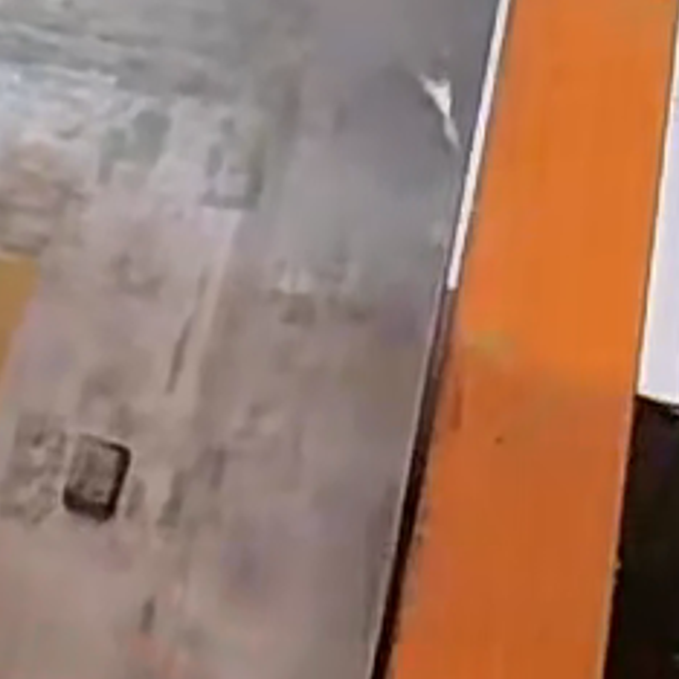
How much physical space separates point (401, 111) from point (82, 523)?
6.07 inches

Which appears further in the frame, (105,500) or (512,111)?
(512,111)

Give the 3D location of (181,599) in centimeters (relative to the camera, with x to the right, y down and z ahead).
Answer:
(-3.9, 6.3, 43.2)

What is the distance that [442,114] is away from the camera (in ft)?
1.667

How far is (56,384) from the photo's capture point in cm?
45.9

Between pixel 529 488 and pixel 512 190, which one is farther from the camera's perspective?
pixel 512 190

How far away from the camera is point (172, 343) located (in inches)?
18.44

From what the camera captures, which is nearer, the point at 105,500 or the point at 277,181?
the point at 105,500

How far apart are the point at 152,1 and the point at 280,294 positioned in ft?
0.371

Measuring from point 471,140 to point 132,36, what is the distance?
0.107 metres

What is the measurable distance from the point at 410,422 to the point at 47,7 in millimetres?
176

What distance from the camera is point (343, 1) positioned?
1.716 feet

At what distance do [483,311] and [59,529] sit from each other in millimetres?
126

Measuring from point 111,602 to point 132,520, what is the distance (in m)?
0.022

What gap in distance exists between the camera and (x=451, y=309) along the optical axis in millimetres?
475

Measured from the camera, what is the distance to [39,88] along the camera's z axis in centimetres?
51.0

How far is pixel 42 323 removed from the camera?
1.540ft

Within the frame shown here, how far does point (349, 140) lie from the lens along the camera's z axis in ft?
1.646

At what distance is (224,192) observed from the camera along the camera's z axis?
494mm

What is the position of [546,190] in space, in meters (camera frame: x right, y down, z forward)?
(0.057, -0.041, 0.487)

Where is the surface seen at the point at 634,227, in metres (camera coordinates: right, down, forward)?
(0.078, -0.030, 0.477)
